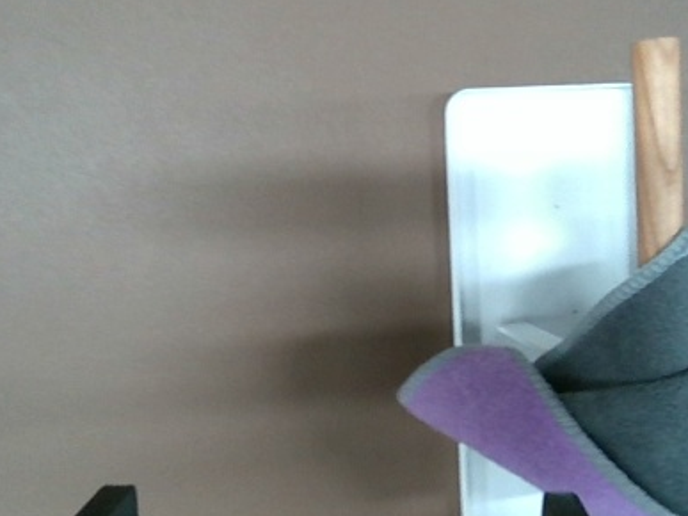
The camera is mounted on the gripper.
(1) depth from camera for pixel [383, 130]
Solution: From where the picture was taken, pixel [383, 130] is about 33.6 cm away.
(2) How long would a straight line from pixel [383, 130] to pixel [489, 507] be?
Solution: Pixel [383, 130] and pixel [489, 507] are 20.5 cm apart.
(3) which is deeper pixel [578, 52] or pixel [491, 431]
Solution: Comparing how far pixel [578, 52] and pixel [491, 431] are from the camera, the farther is pixel [578, 52].
(4) distance camera pixel [386, 161]
Solution: The depth at pixel [386, 161] is 33.8 cm.
(5) Give me the depth of pixel [4, 509].
Solution: The distance between the lens and pixel [4, 509] is 33.1 cm.
(6) If I'm looking through this camera, how far away is pixel [178, 484]?
Solution: The estimated depth of pixel [178, 484] from the camera is 34.1 cm.
(7) Estimate how far from the lens pixel [489, 507] is.
Solution: Seen from the camera, pixel [489, 507] lies at a depth of 36.0 cm.
